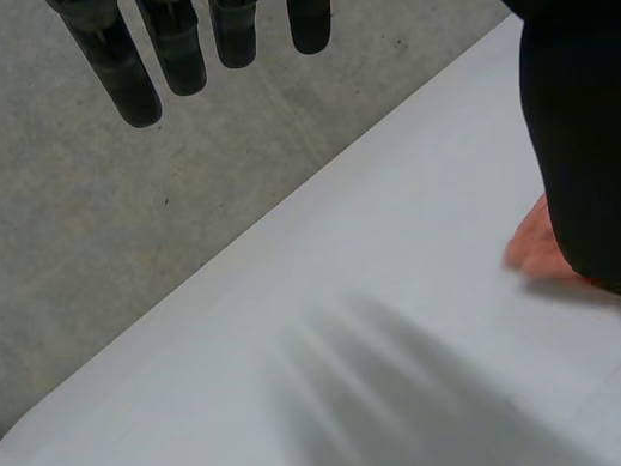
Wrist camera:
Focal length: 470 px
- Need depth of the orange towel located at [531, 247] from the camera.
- 256 millimetres
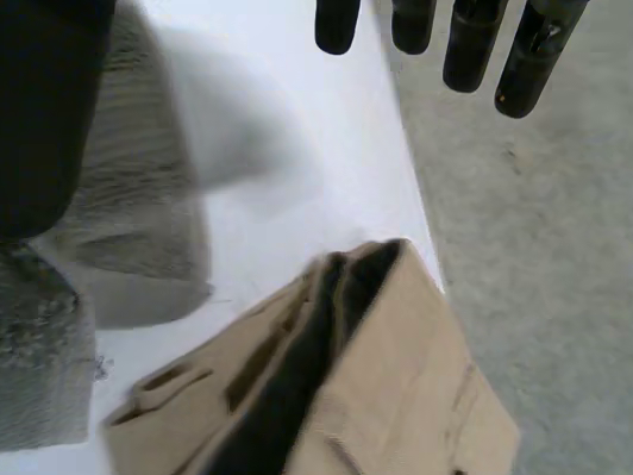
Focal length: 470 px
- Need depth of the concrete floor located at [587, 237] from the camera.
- 503 millimetres
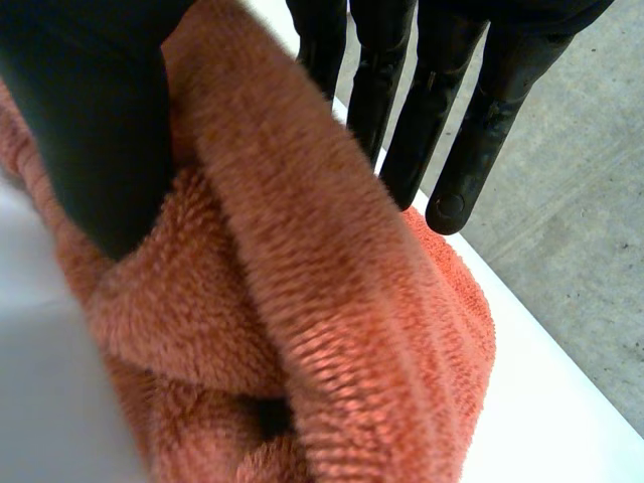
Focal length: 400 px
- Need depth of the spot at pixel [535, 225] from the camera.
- 597 millimetres
